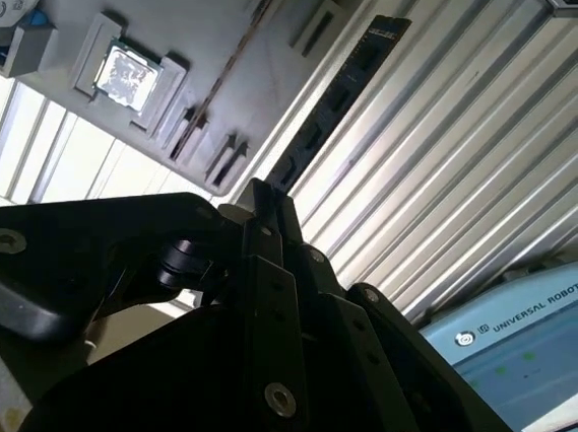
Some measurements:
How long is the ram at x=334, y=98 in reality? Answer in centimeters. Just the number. 7.1
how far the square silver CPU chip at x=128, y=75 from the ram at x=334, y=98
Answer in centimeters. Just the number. 17.2
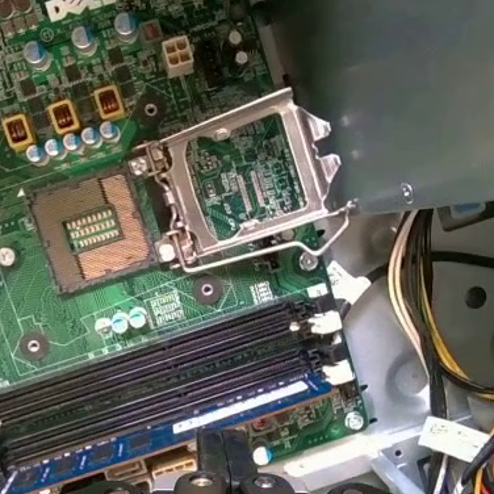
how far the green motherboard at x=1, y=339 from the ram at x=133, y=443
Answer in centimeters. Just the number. 6.9
